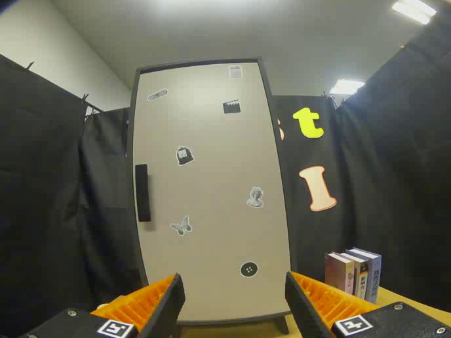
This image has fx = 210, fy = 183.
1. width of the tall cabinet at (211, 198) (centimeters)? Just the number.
32.4
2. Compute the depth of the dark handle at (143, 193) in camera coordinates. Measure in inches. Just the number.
16.8
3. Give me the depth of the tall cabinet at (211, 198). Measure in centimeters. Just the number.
44.4
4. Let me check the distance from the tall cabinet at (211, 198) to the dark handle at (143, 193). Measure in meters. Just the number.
0.147
